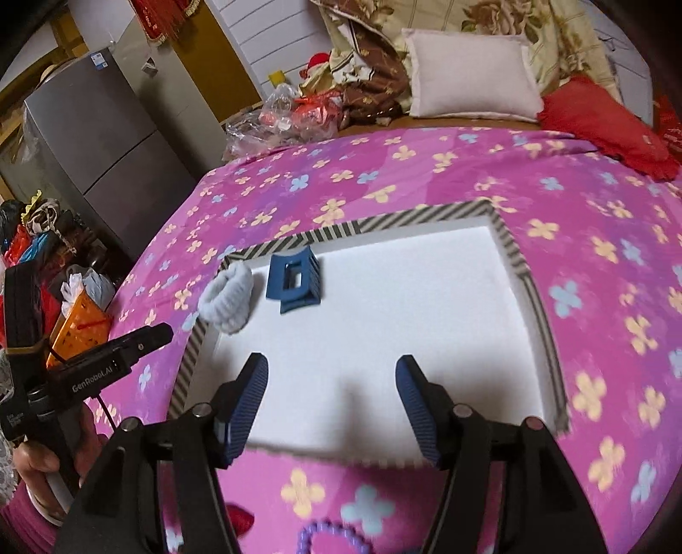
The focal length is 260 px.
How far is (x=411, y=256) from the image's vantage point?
10.15 inches

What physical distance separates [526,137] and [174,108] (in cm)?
177.1

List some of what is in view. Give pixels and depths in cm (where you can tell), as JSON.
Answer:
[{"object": "grey fridge", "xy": [106, 140]}, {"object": "fluffy white scrunchie", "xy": [227, 300], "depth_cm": 26.0}, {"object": "white floor", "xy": [383, 341], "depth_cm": 21.6}, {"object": "orange basket", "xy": [79, 324]}, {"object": "purple bead bracelet", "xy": [328, 535]}]

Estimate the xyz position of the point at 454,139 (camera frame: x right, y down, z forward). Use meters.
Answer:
(0.227, -0.276, 0.375)

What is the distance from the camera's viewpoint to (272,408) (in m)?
0.213

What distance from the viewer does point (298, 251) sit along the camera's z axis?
1.017 ft

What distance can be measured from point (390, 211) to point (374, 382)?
205 millimetres

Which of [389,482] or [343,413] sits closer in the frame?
[389,482]

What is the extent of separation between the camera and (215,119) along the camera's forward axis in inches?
45.28

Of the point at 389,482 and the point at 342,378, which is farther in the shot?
the point at 342,378

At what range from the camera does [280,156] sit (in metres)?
0.641

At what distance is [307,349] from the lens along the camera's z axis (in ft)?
0.785

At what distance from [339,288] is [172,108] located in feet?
5.681

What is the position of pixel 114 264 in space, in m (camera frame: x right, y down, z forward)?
(-1.062, -0.136, 0.967)

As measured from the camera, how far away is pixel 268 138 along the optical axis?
761mm

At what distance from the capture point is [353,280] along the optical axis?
268 mm

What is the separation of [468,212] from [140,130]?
1.467 metres

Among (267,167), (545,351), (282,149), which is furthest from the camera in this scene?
(282,149)
